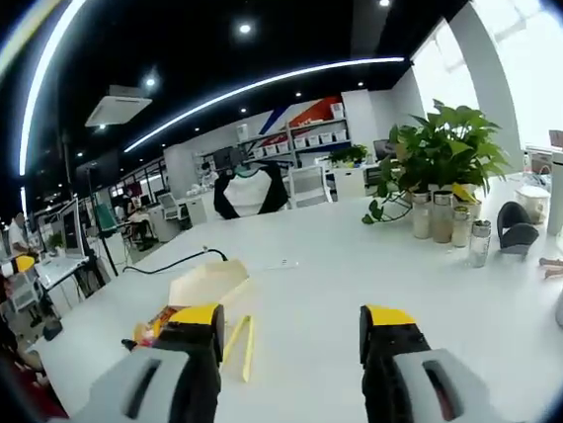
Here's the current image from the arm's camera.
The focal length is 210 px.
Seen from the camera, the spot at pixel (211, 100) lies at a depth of 3.4 metres.
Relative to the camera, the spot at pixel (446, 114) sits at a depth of 0.4 metres.
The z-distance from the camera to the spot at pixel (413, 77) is 2.7 metres.
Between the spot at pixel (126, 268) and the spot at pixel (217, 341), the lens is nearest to the spot at pixel (217, 341).
